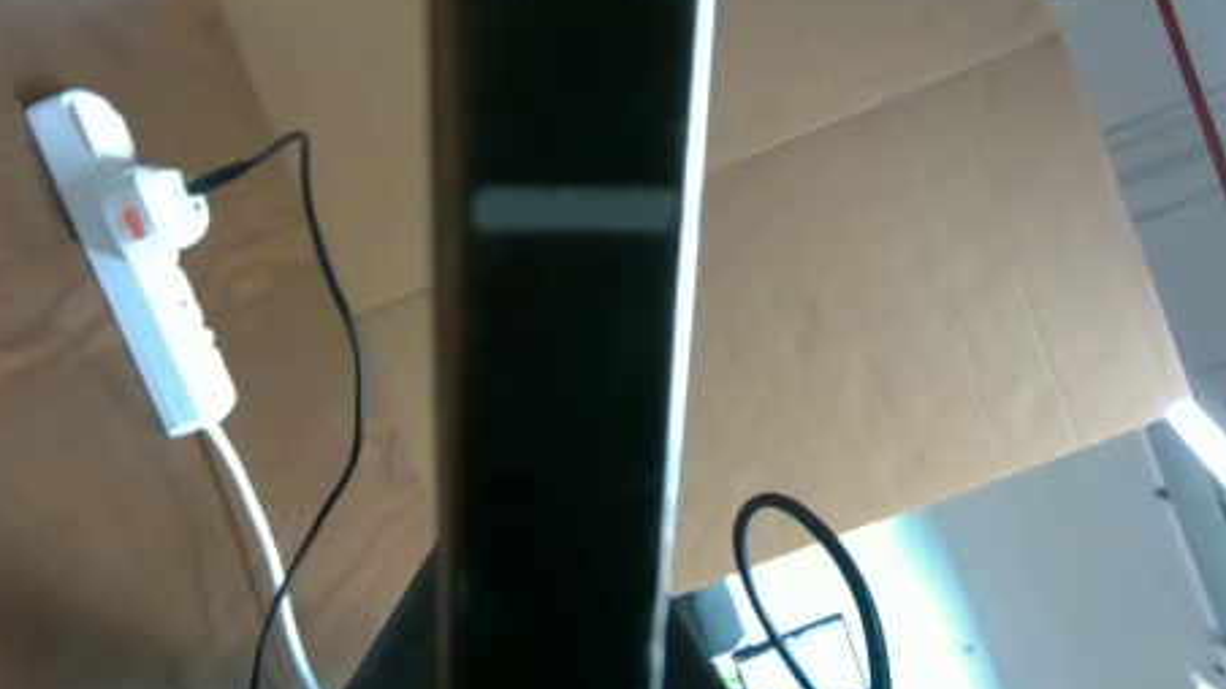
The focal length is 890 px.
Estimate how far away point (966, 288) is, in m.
0.881
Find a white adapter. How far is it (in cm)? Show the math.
Pixel: (139, 218)
Opposite edges: (83, 91), (228, 410)
Size in the image = √((228 − 83)² + (410 − 91)²) = 350 px
Actual size ≈ 20.3 cm
Distance = focal length × actual size ÷ size in the image = 890 × 20.3 ÷ 350 = 51.6 cm
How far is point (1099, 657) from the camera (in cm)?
332.7
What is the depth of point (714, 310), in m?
0.903
